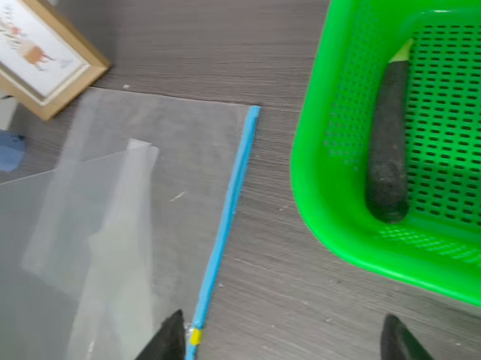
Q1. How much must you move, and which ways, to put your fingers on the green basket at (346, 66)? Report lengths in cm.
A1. Right by 4 cm; up by 3 cm; forward by 19 cm

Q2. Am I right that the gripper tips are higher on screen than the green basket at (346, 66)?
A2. No

